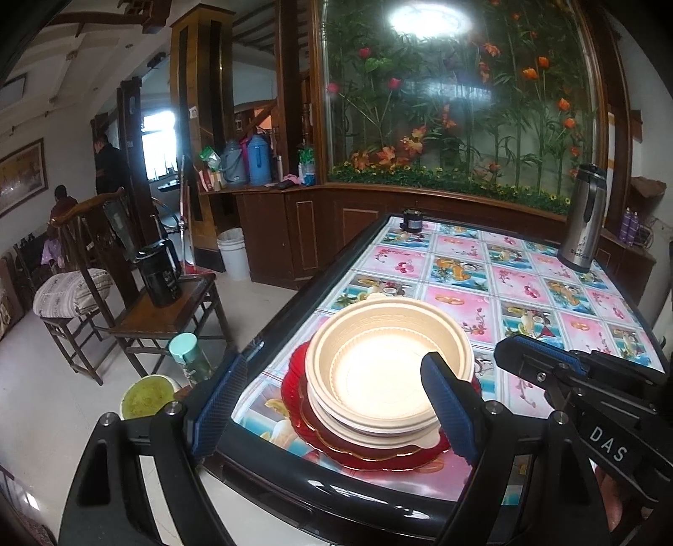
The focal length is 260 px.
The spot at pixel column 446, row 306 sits 16.1 inches from the camera.
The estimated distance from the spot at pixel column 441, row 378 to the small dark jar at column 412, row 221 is 26.2 inches.
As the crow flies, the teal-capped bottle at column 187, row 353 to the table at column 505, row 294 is 24.3 inches.
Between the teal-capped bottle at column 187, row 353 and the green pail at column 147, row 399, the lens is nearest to the teal-capped bottle.
